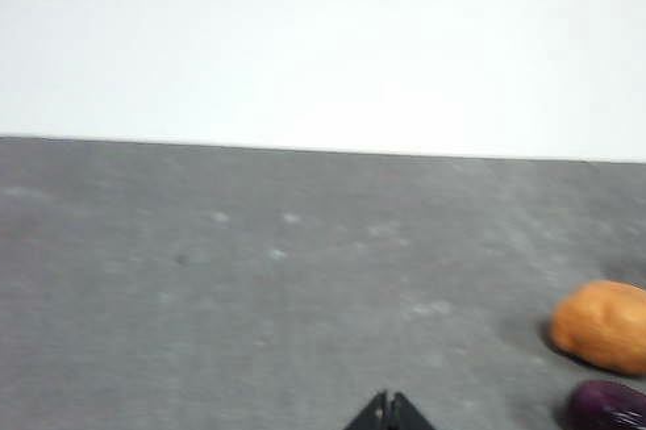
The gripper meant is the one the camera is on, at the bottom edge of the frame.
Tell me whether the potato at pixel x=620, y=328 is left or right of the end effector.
right
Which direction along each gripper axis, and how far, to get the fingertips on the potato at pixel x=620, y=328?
right 15.3 centimeters, then down 8.9 centimeters, then forward 24.8 centimeters
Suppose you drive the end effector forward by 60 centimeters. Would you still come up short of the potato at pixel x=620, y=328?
no
